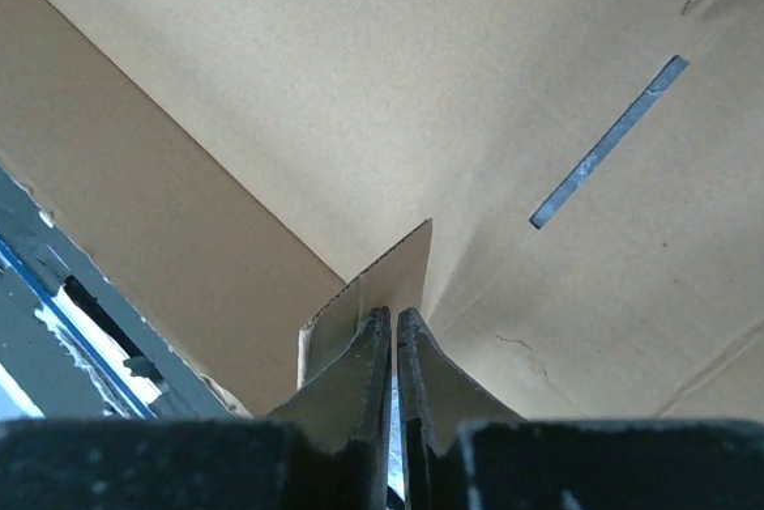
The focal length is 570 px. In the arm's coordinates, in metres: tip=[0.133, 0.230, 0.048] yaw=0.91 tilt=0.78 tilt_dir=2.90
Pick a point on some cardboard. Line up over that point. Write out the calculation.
Cardboard: at (400, 73)
Going straight down, the gripper lands at: (440, 285)
Gap right in the image: about -0.013 m
Gap up in the image: about 0.067 m
Image right, in the arm's axes = (cos(yaw), sin(yaw)) = (cos(0.91), sin(0.91)) = (0.614, 0.790)
Image up, in the arm's axes = (-sin(yaw), cos(yaw)) = (-0.790, 0.614)
Move = gap right * image right + gap up * image up = -0.013 * (0.614, 0.790) + 0.067 * (-0.790, 0.614) = (-0.061, 0.031) m
Goal = tip + move = (0.133, 0.230) + (-0.061, 0.031) = (0.072, 0.261) m
Length of the move = sqrt((-0.061)^2 + 0.031^2) = 0.068 m
Lined up before the move (within 0.02 m)? 0.068 >= 0.02, so no
